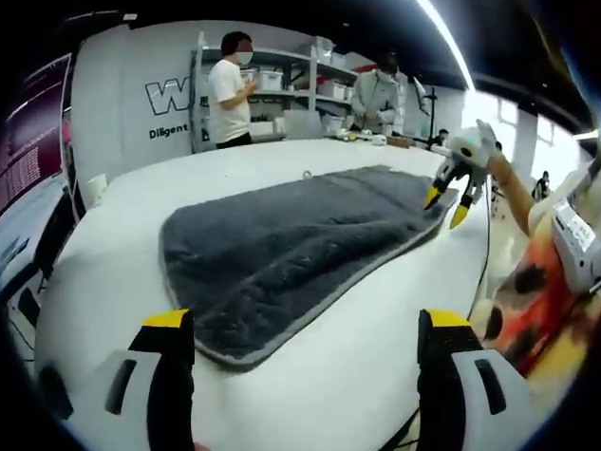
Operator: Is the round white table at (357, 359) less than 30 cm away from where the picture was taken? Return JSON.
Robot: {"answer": true}
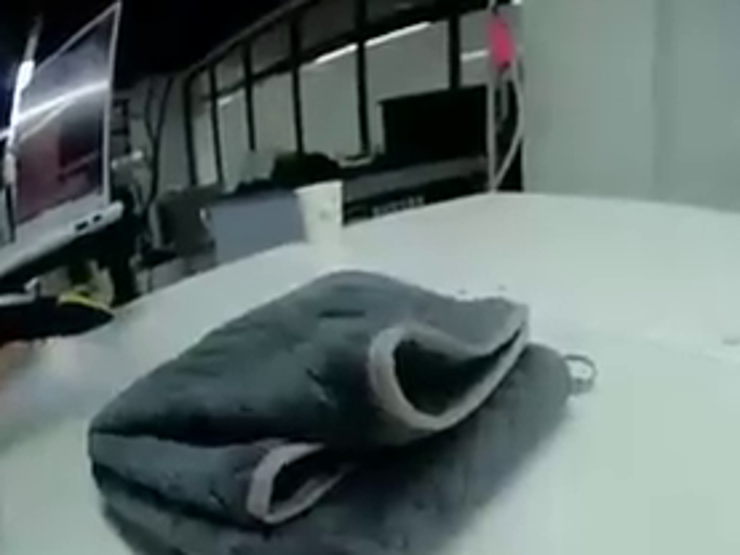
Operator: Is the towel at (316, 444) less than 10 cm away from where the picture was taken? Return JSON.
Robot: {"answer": false}
